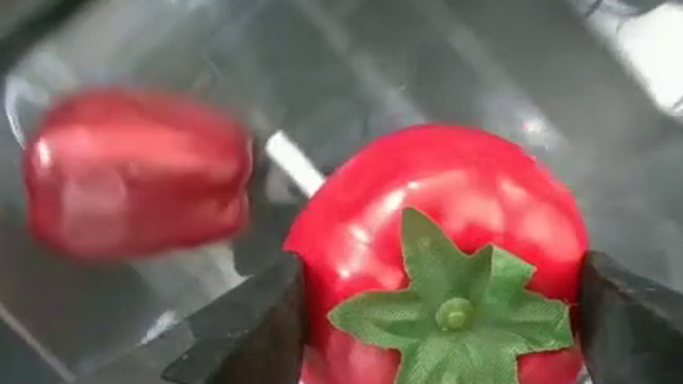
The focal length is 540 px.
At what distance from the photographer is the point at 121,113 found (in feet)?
0.674

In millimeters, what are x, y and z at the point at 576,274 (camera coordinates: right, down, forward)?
(44, 16, 99)

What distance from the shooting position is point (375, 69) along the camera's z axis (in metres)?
0.265

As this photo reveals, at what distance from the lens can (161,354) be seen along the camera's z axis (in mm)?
67

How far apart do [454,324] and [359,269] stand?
0.019 meters

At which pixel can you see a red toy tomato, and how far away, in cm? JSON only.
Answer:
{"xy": [437, 277], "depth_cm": 9.0}

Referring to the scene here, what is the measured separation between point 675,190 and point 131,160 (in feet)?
0.854

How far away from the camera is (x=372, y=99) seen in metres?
0.265

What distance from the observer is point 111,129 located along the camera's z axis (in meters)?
0.201

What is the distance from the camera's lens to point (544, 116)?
0.878 ft

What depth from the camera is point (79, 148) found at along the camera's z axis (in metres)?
0.197

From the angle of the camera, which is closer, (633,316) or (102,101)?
(633,316)

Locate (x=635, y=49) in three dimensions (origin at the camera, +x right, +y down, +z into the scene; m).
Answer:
(0.154, -0.075, 0.268)

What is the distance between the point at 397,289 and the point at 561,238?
0.031 m

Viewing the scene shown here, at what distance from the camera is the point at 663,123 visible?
0.269 meters

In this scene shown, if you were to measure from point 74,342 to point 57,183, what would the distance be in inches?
4.10

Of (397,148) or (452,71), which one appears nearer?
(397,148)

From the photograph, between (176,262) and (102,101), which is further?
(176,262)
